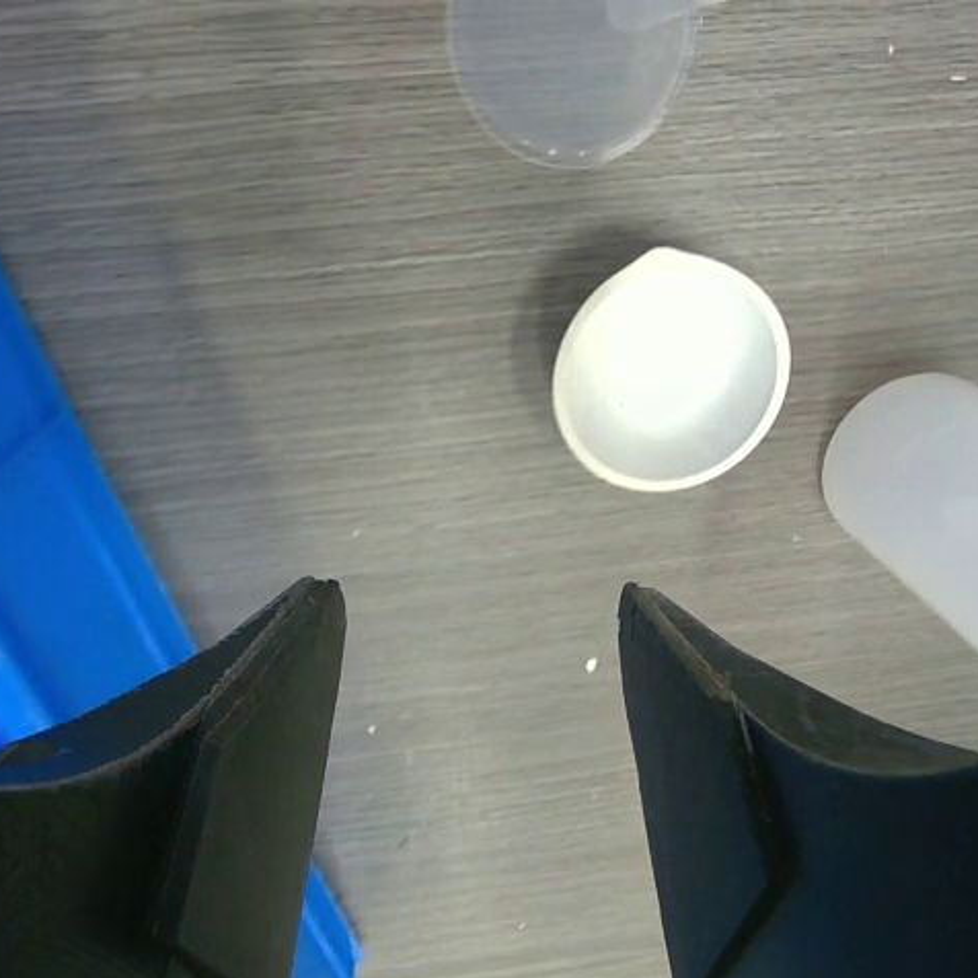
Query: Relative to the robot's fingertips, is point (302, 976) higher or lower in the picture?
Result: lower
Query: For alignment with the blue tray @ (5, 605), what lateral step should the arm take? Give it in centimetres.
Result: left 10.0 cm
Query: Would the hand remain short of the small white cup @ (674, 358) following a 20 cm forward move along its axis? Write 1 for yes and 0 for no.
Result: 0
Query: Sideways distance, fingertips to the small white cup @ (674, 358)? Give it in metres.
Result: right 0.053 m
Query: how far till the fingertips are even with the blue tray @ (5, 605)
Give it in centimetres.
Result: approximately 0.9 cm
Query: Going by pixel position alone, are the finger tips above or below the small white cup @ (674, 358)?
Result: below
